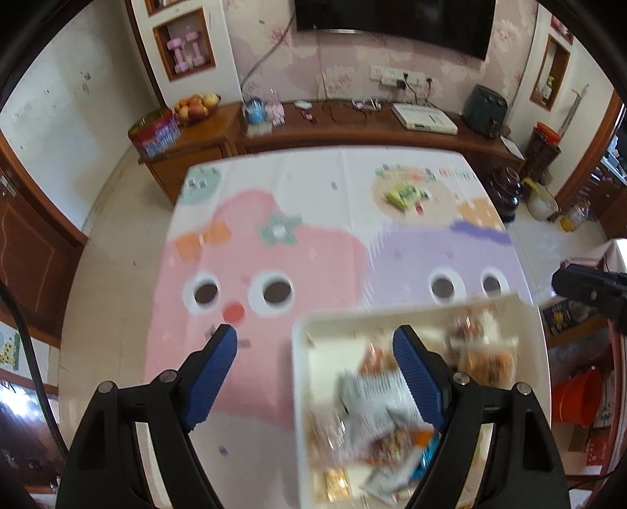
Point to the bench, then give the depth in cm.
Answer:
(314, 187), 43.1 cm

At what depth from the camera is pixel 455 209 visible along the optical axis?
0.40 metres

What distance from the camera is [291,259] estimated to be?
36.3cm

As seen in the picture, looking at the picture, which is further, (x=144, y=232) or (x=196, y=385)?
(x=144, y=232)

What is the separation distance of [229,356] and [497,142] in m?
1.74

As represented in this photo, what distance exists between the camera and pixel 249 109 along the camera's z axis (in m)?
1.02

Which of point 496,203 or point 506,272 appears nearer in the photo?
point 506,272

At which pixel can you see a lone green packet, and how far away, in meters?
(405, 192), 0.396 meters

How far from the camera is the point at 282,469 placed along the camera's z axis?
0.738ft

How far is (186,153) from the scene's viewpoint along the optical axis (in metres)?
0.91

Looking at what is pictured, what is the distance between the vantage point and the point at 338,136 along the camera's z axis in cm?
103.0

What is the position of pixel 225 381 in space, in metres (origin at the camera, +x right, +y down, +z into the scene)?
(-0.117, 0.157, 0.283)

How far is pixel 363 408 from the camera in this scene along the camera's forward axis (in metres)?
0.20

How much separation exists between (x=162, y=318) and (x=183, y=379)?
0.33 m

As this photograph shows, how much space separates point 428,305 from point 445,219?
22.9 cm

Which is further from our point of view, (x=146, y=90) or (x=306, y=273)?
(x=146, y=90)

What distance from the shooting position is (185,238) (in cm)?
39.5

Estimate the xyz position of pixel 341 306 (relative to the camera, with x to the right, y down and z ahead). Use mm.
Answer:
(40, 57, 325)

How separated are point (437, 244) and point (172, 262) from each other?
1.496 ft
